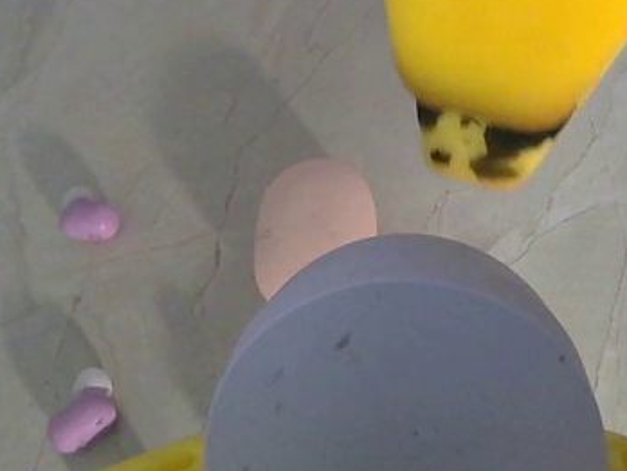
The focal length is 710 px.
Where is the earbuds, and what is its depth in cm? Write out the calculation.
Position in the image: (89, 215)
Edges: (62, 214), (118, 214)
Size in the image = 118 - 62 = 56 px
Real size ≈ 2.0 cm
Depth = focal length · real size / size in the image = 710 · 2.0 / 56 = 25.4 cm
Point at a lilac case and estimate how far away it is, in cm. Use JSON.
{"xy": [409, 439], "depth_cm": 6.4}
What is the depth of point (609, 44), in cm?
5.2
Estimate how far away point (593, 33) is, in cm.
5.1
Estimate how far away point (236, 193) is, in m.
0.278
